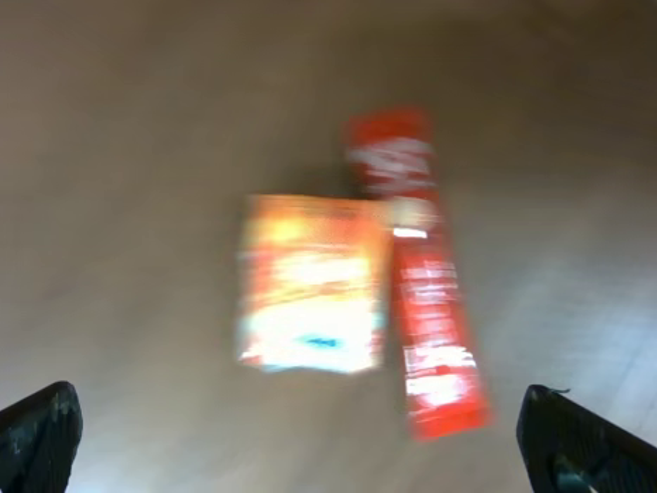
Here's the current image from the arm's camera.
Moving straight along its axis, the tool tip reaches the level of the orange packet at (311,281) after 9.4 centimetres.
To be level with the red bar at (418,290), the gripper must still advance 11.4 centimetres.
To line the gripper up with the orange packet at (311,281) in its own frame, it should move 0.4 centimetres to the right and 2.4 centimetres down.
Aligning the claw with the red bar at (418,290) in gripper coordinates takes 5.5 centimetres to the right and 4.1 centimetres down.
